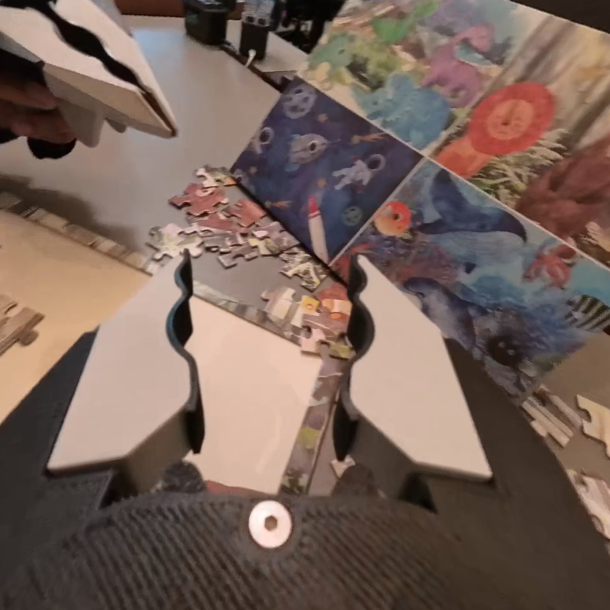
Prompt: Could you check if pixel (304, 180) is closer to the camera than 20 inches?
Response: Yes.

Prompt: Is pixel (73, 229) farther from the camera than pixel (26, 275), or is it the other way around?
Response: Pixel (73, 229) sits farther back.

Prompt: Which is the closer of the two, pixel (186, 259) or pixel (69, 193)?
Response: Pixel (186, 259), it seems.

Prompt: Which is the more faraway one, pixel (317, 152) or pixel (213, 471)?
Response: I think pixel (317, 152).

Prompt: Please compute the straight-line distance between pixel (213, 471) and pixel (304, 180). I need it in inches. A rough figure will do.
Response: approx 9 inches

